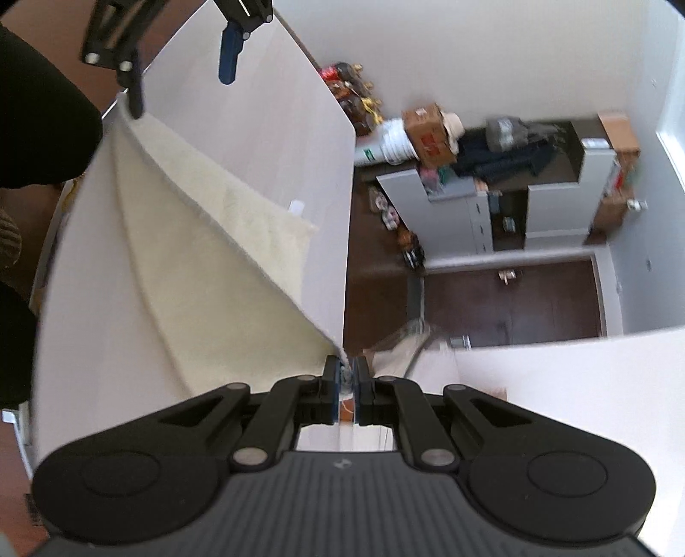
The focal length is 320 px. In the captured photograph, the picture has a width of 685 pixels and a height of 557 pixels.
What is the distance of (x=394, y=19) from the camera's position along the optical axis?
4.177 ft

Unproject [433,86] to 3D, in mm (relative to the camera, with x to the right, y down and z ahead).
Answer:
(589, -1330, 1711)

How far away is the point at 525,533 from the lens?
0.110 ft

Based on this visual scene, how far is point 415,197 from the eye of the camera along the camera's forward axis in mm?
2442

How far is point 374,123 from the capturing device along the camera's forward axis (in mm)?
1831

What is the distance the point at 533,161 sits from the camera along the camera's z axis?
6.535ft

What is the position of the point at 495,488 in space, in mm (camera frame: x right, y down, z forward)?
(26, 34, 42)

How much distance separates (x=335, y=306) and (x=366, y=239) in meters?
1.936

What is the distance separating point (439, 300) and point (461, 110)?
7.129ft

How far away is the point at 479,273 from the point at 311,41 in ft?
9.646

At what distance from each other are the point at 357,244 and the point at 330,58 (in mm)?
1275

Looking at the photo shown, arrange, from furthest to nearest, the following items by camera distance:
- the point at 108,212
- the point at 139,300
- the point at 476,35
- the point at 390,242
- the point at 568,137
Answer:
the point at 390,242 > the point at 568,137 > the point at 476,35 > the point at 139,300 > the point at 108,212

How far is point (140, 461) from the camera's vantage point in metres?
0.045

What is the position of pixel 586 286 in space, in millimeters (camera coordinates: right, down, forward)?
(2706, -30, 2771)

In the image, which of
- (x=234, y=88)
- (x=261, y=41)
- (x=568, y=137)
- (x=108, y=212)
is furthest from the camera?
(x=568, y=137)

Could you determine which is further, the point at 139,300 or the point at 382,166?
the point at 382,166

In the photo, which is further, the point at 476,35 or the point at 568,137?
the point at 568,137

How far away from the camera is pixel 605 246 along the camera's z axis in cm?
265.2

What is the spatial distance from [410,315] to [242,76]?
10.144 feet

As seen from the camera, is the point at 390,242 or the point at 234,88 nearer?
the point at 234,88

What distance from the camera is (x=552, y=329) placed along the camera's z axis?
285.0 centimetres

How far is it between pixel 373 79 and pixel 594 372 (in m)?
2.255

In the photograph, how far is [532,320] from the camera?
2.990 metres
